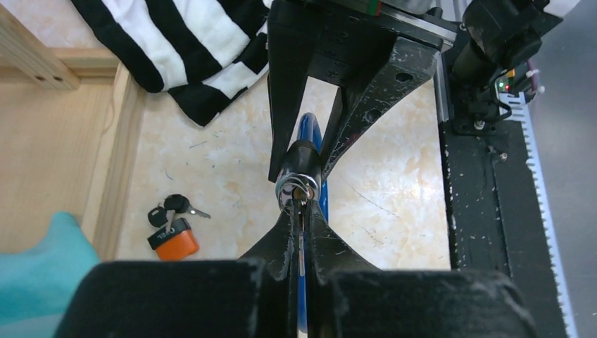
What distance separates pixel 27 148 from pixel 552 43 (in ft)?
2.589

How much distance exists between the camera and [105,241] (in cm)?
33.7

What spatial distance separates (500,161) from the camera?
1.341 feet

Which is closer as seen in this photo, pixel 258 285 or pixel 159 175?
pixel 258 285

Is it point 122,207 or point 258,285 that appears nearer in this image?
point 258,285

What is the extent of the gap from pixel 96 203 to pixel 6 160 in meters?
0.177

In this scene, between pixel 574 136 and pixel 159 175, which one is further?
pixel 574 136

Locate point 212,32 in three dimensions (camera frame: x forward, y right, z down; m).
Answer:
(0.431, -0.129, -0.194)

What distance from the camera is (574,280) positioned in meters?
0.362

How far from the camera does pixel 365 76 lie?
156 mm

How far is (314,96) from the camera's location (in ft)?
1.445

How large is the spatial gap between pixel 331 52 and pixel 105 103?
390mm

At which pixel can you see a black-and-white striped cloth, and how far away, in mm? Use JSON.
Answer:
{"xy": [190, 49], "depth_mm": 430}

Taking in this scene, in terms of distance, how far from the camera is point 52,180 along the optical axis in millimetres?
382

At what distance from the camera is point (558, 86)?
456 mm

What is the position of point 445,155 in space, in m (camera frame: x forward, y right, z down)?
(0.418, 0.195, -0.019)

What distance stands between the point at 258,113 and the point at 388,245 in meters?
0.248

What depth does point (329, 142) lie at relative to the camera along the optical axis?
0.645 feet
